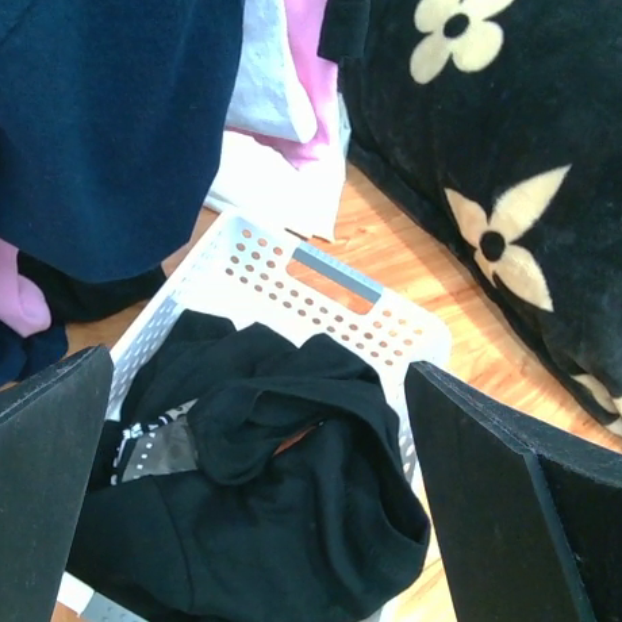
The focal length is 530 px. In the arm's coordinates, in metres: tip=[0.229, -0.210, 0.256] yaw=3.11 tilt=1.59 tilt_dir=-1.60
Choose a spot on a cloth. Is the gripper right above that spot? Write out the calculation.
Cloth: at (307, 528)
Where the gripper would land: (159, 536)
Error right in the picture ~ 0.082 m
Error up in the picture ~ 0.016 m
Picture right, in the arm's axes = (cos(yaw), sin(yaw)) = (cos(3.11), sin(3.11)) = (-1.000, 0.032)
Picture up, in the arm's axes = (-sin(yaw), cos(yaw)) = (-0.032, -1.000)
Move = error right * picture right + error up * picture up = 0.082 * (-1.000, 0.032) + 0.016 * (-0.032, -1.000) = (-0.083, -0.013) m
Goal = tip + move = (0.229, -0.210) + (-0.083, -0.013) = (0.146, -0.223) m
Length of the move = sqrt((-0.083)**2 + (-0.013)**2) = 0.084 m
Lined up (within 0.02 m)? 0.084 >= 0.02, so no
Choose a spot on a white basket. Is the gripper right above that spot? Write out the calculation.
White basket: at (234, 277)
Where the gripper would land: (159, 536)
Error right in the picture ~ 0.040 m
Error up in the picture ~ 0.241 m
Picture right, in the arm's axes = (cos(yaw), sin(yaw)) = (cos(3.11), sin(3.11)) = (-1.000, 0.032)
Picture up, in the arm's axes = (-sin(yaw), cos(yaw)) = (-0.032, -1.000)
Move = error right * picture right + error up * picture up = 0.040 * (-1.000, 0.032) + 0.241 * (-0.032, -1.000) = (-0.048, -0.240) m
Goal = tip + move = (0.229, -0.210) + (-0.048, -0.240) = (0.181, -0.450) m
Length of the move = sqrt((-0.048)**2 + (-0.240)**2) = 0.245 m
Lined up (within 0.02 m)? 0.245 >= 0.02, so no
